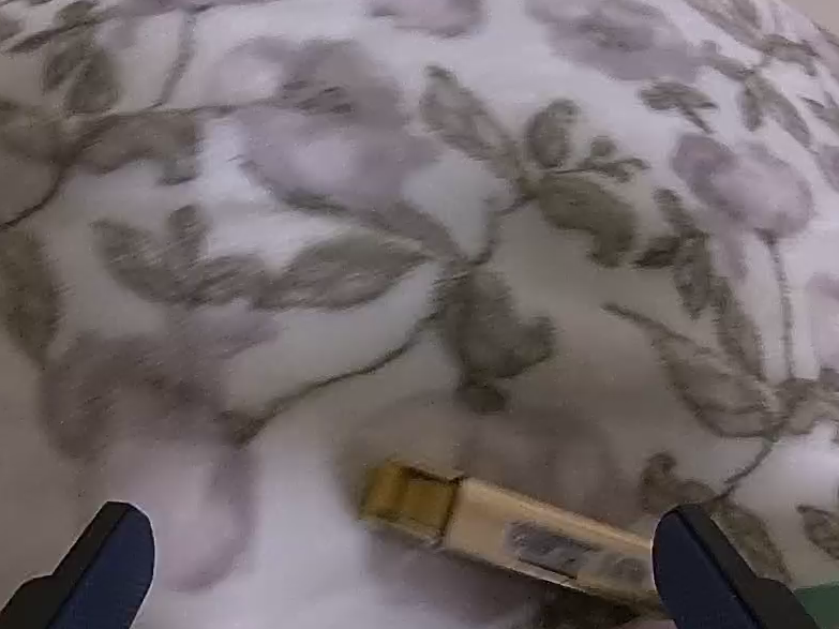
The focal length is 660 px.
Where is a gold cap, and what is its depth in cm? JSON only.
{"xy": [409, 502], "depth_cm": 13.4}
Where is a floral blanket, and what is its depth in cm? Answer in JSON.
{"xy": [206, 148], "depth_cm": 17.1}
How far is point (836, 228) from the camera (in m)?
0.22
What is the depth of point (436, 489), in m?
0.14
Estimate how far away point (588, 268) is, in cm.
18.7
